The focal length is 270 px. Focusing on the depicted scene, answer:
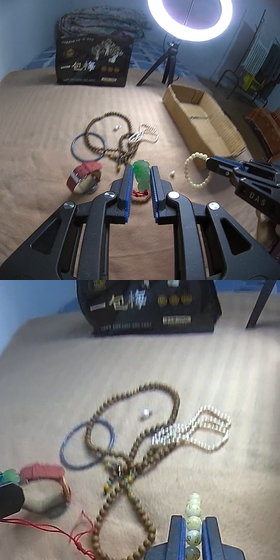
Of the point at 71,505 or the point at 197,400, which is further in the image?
the point at 197,400

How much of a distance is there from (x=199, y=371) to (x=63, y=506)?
0.742 ft

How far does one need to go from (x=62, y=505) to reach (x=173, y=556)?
0.20 meters

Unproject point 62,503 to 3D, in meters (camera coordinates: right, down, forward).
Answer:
(-0.081, 0.082, 0.261)

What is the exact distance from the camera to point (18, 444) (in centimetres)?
35.5

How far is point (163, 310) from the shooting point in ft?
1.34

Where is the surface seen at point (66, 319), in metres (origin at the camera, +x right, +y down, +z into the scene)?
(-0.185, -0.244, 0.615)

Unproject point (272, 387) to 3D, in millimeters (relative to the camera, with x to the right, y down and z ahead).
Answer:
(149, -40, 282)

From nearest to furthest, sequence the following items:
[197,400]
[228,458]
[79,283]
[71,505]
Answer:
[228,458] → [71,505] → [197,400] → [79,283]

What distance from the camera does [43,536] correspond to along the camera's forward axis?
0.808ft

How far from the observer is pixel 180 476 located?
0.798ft

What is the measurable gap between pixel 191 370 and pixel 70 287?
0.68 meters

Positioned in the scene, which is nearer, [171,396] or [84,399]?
[171,396]

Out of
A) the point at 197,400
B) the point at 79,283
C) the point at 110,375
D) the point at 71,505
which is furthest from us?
the point at 79,283

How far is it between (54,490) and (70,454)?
4.6 centimetres

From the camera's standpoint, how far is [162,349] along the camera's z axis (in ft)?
1.31

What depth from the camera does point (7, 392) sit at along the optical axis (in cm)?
46.9

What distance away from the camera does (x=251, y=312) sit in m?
0.41

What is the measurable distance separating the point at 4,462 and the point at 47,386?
14.6 cm

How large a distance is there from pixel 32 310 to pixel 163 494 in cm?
68.6

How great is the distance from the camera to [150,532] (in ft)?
0.70

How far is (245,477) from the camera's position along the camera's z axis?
220 mm
